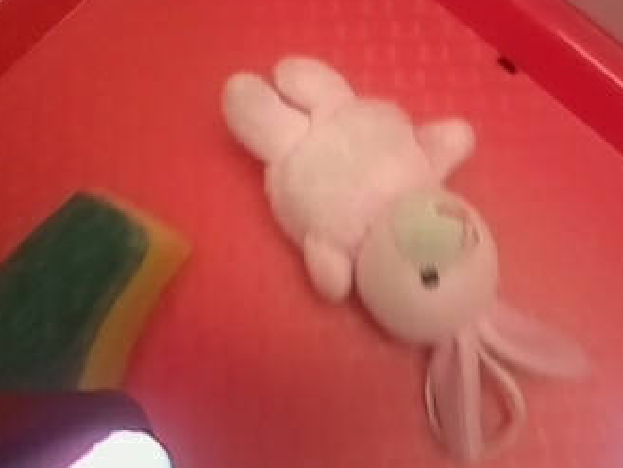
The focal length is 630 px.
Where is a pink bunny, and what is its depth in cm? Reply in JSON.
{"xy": [361, 200], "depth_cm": 15.3}
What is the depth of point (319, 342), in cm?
17.3
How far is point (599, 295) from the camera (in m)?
0.180
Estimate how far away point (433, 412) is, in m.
0.168
